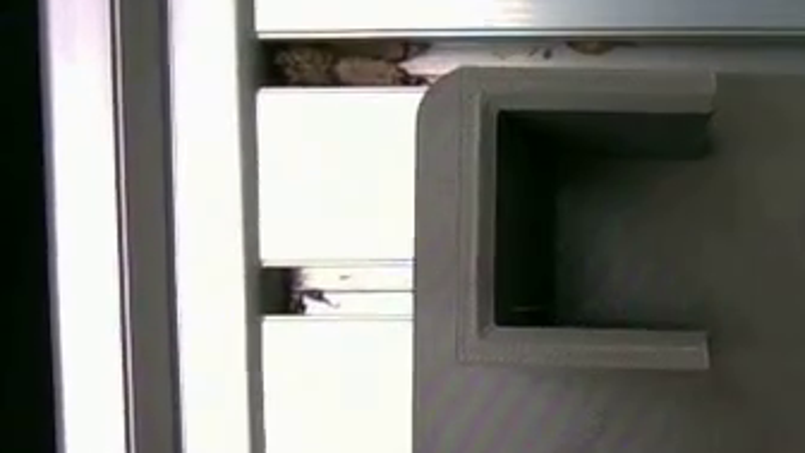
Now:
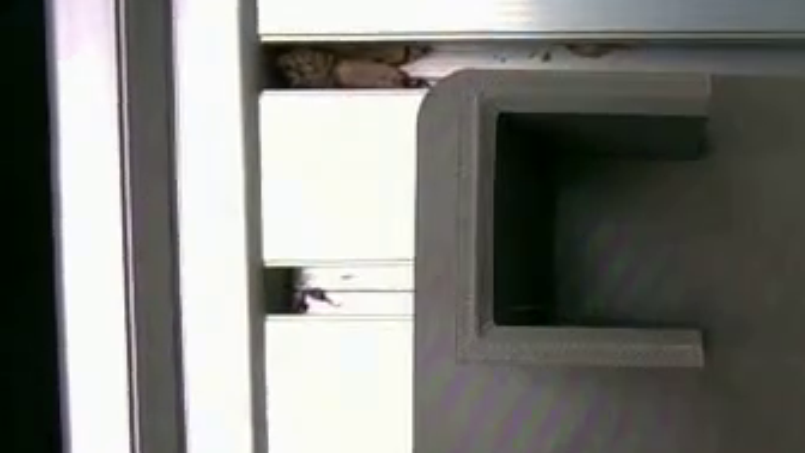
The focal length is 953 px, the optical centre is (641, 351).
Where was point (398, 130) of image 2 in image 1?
[397, 128]
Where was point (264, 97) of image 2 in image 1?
[262, 94]
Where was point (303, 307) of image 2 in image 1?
[300, 308]
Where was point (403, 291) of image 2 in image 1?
[403, 291]
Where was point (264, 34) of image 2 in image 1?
[262, 31]
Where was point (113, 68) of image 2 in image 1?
[108, 66]
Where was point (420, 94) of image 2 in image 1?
[419, 92]
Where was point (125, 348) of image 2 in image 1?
[120, 350]
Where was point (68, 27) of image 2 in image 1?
[62, 24]
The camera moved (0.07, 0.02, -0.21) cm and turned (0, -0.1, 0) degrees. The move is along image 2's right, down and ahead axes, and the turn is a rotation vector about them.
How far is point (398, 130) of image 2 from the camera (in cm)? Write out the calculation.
Match in image 1: (397, 128)
Lens distortion: small
Without the rotation = (397, 128) rotated by (0, 0.1, 0) degrees = (399, 128)
Parallax in y = 128 − 130 = -2 px, too small to triangulate
Depth by eye ≈ 16.9 cm
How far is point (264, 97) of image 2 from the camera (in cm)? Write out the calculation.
Match in image 1: (262, 94)
Lens distortion: small
Without the rotation = (262, 94) rotated by (0, 0.1, 0) degrees = (264, 94)
Parallax in y = 94 − 97 = -3 px, too small to triangulate
Depth by eye ≈ 16.9 cm
